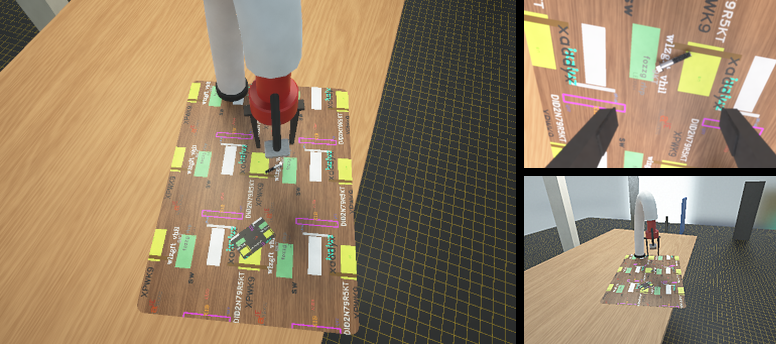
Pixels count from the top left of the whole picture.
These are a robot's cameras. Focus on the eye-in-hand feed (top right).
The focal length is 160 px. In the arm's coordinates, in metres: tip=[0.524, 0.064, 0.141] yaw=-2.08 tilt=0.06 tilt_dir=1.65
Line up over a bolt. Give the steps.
Bolt: pixel (671, 62)
Going straight down, the gripper lands at: (674, 60)
Error right in the picture ≈ -0.003 m
Error up in the picture ≈ -0.001 m
Picture right, in the arm's axes = (cos(yaw), sin(yaw)) = (cos(-2.08), sin(-2.08)) = (-0.487, -0.873)
Picture up, in the arm's axes = (-sin(yaw), cos(yaw)) = (0.873, -0.487)
Move = error right × picture right + error up × picture up = -0.003 × (-0.487, -0.873) + (-0.001) × (0.873, -0.487) = (0.001, 0.003) m
New position = tip + move = (0.524, 0.064) + (0.001, 0.003) = (0.525, 0.067) m
Distance to move = √(0.001² + 0.003²) = 0.003 m
Already lined up (within 0.02 m)? 0.003 < 0.02, so yes
